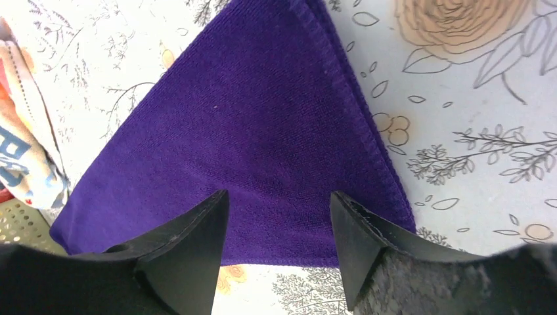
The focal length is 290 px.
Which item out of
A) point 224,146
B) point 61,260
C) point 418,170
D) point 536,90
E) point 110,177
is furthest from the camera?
point 110,177

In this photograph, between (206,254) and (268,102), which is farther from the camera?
(268,102)

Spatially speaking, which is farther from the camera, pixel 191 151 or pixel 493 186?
pixel 191 151

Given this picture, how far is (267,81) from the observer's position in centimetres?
14.1

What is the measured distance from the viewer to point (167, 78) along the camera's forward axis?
0.593 ft

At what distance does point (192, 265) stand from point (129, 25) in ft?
0.57

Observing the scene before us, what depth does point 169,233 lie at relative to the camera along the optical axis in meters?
0.09

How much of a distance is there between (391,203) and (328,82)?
0.210 feet

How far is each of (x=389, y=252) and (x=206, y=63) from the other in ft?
0.44

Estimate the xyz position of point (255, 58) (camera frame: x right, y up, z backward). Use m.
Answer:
(-0.013, 0.050, -0.139)

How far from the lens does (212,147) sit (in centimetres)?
18.6

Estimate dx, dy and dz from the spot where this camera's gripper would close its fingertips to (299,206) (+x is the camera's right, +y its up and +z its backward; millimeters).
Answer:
(12, -9, -16)

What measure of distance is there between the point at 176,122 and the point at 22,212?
626mm

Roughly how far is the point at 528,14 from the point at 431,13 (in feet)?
0.09

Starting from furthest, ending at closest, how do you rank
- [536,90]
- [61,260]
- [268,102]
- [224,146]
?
[224,146], [268,102], [536,90], [61,260]

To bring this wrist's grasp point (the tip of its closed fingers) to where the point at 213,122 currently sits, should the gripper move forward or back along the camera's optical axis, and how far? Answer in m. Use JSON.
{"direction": "forward", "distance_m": 0.025}

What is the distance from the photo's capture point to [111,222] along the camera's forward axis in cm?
36.5

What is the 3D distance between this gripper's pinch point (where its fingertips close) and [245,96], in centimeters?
5.5

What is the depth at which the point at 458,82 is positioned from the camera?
0.332 feet

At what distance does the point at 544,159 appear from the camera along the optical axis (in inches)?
3.83

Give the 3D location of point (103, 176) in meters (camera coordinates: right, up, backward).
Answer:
(-0.194, -0.017, -0.309)

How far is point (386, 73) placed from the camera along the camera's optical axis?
11.3 cm

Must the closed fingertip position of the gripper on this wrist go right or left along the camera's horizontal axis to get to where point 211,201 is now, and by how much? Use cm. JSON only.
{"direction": "left", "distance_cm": 2.9}

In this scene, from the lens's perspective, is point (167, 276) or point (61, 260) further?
point (167, 276)

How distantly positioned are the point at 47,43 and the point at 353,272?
12.84 inches

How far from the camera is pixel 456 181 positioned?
116mm

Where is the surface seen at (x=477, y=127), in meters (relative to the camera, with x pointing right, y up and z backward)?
(0.072, 0.012, -0.104)
